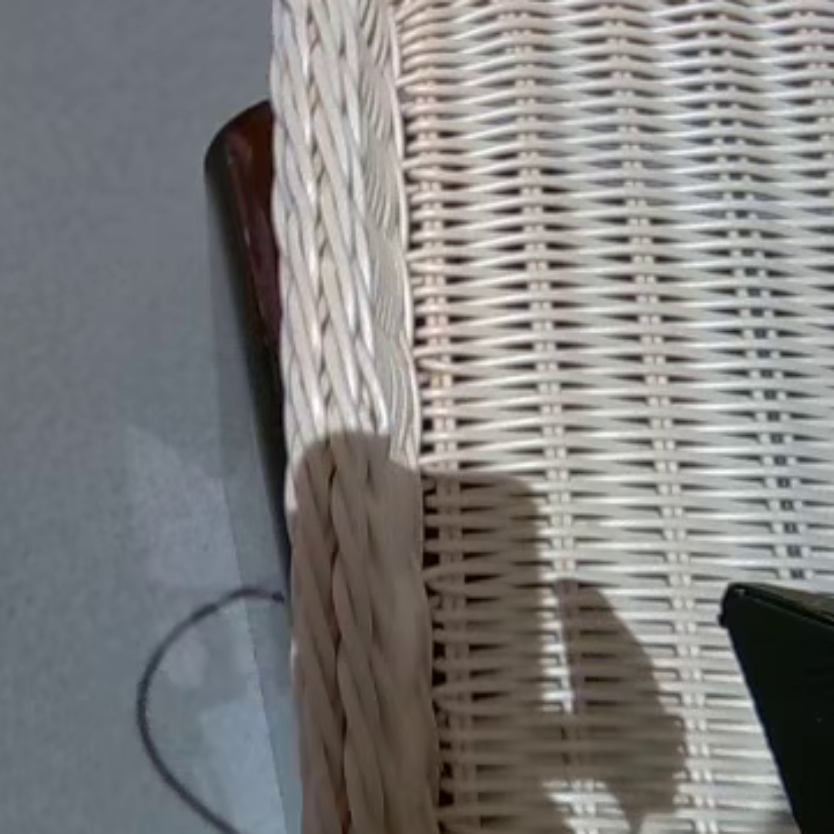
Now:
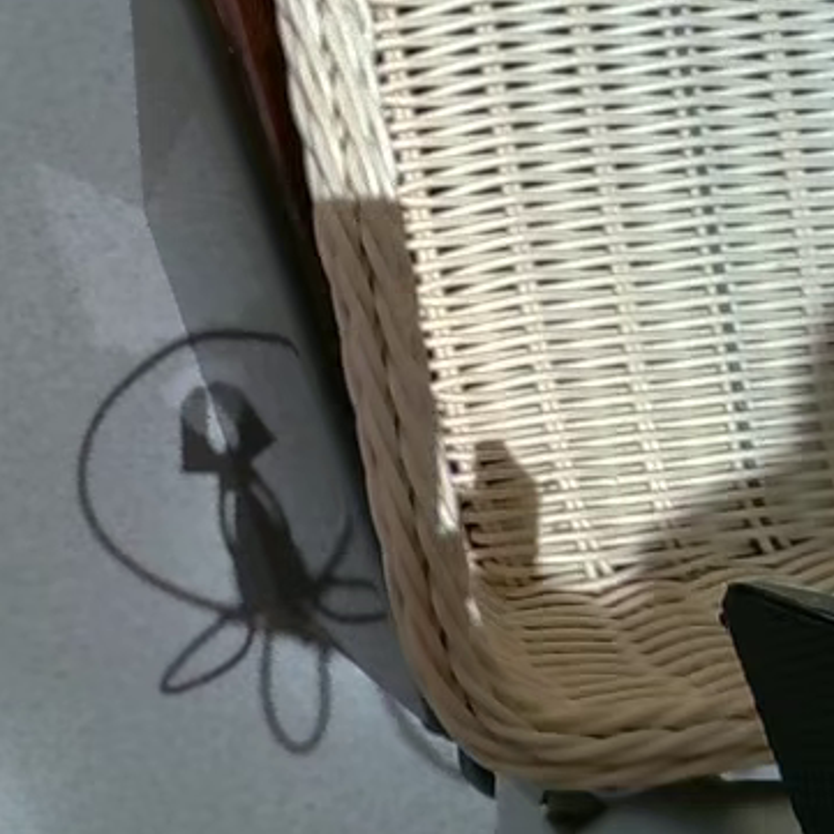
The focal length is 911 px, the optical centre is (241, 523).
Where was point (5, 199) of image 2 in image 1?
[91, 454]
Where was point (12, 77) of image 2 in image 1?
[120, 344]
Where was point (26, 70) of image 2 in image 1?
[135, 340]
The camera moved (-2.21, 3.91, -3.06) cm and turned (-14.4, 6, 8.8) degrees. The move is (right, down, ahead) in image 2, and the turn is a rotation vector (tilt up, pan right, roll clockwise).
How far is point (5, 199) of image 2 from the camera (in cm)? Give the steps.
Same point in image 1: (91, 454)
Lens distortion: small
With the camera's turn undone = (91, 454) rotated by (14.4, -6, -8.8) degrees = (-47, 244)
Parallax in x = -47 - 5 = -52 px
Pixels from centre = -47 - 241 = -288 px
Depth = (focal length * move right - pixels from centre * move ahead) / parallax = (911 * (-2.21) - (-288) * (-3.06)) / (-52) = (-2013.31 - 881.28) / (-52) = -2894.59 / (-52) = 55.7 cm
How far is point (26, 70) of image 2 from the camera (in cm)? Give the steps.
Same point in image 1: (135, 340)
Lens distortion: small
With the camera's turn undone = (135, 340) rotated by (14.4, -6, -8.8) degrees = (-26, 107)
Parallax in x = -26 - 26 = -52 px
Pixels from centre = -26 - 241 = -267 px
Depth = (focal length * move right - pixels from centre * move ahead) / parallax = (911 * (-2.21) - (-267) * (-3.06)) / (-52) = (-2013.31 - 817.02) / (-52) = -2830.33 / (-52) = 54.4 cm
